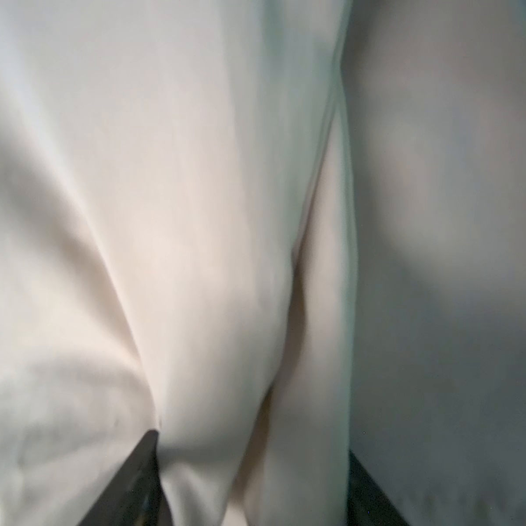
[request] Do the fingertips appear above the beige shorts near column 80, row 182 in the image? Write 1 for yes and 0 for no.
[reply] 0
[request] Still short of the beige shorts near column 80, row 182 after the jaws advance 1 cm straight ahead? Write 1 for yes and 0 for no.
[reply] 1
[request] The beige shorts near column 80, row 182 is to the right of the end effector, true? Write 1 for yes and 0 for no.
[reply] 0
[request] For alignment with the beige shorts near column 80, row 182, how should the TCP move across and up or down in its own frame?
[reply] left by 4.1 cm; up by 7.1 cm
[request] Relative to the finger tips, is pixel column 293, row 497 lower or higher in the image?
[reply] lower
